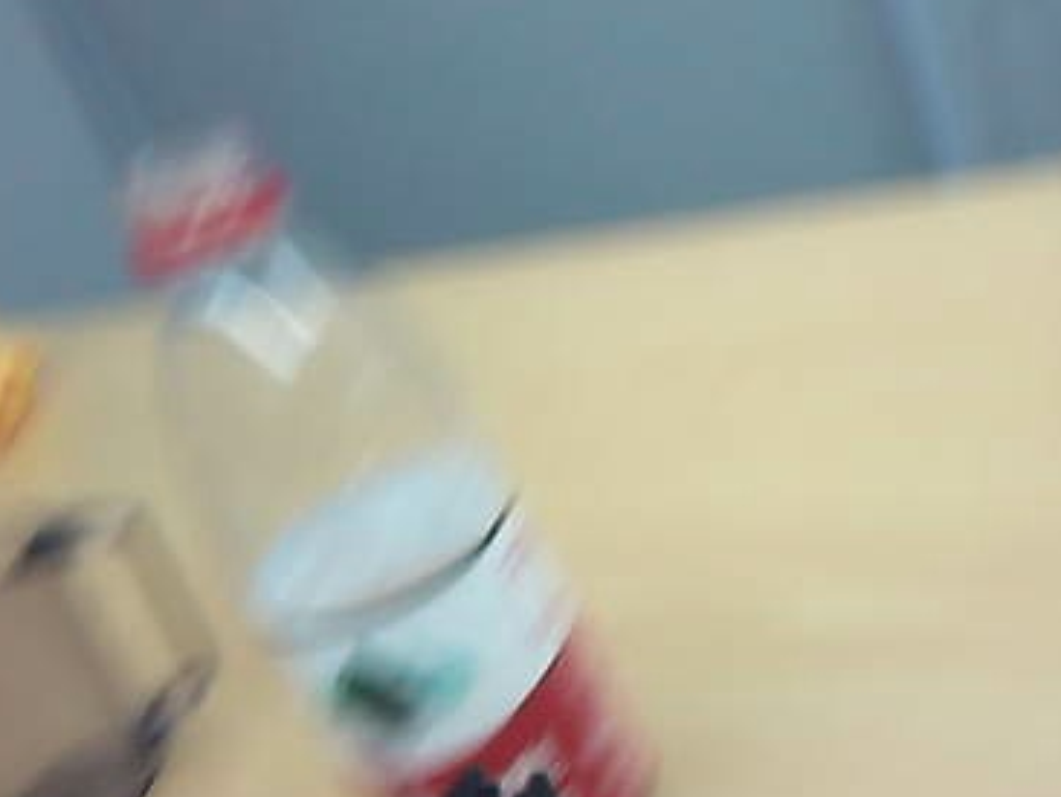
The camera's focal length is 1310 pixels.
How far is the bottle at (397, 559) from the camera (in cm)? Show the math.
Real span ~ 6.0 cm
Endpoints: (260, 633), (513, 498)
Span in the image = sqrt((513 - 260)**2 + (633 - 498)**2) = 287 px
Distance = focal length * real span / span in the image = 1310 * 6.0 / 287 = 27.4 cm
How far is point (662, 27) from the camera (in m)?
2.037
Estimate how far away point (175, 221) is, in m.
0.250
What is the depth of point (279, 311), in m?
0.261
